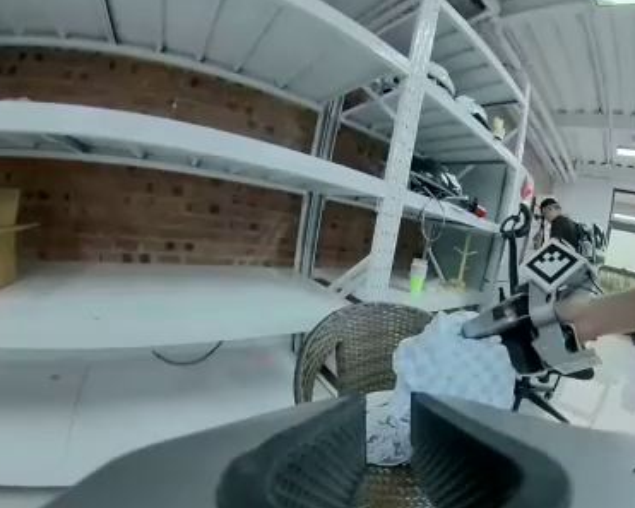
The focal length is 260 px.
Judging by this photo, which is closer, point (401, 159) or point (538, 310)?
point (538, 310)

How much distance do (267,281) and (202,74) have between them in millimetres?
943

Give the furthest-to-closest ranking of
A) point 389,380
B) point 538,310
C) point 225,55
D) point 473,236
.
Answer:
point 473,236 > point 225,55 > point 389,380 > point 538,310

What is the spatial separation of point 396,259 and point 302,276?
849 millimetres

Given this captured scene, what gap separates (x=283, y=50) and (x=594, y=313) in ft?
3.53

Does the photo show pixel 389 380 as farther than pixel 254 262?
No

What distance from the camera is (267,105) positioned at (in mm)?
1178

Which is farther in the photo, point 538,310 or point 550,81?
point 550,81

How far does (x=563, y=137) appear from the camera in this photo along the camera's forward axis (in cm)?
248.4

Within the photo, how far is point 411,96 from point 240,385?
124.8 cm

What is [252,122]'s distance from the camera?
116.6cm

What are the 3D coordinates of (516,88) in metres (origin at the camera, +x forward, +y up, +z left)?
(1.051, 0.991, -1.062)

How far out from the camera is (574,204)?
10.205 ft

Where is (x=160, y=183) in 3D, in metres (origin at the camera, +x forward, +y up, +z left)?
(1.051, 0.294, 0.670)

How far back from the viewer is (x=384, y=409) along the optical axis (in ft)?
2.01

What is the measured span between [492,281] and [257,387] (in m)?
1.46

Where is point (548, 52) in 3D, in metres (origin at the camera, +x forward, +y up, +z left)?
(1.423, 1.959, -1.961)

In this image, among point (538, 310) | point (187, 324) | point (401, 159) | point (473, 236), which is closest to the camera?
point (538, 310)

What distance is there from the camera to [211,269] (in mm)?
1111

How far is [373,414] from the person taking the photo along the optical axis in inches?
23.66

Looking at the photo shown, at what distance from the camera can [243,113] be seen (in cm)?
113.9

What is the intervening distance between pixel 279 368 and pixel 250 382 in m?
0.16

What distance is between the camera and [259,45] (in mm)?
780
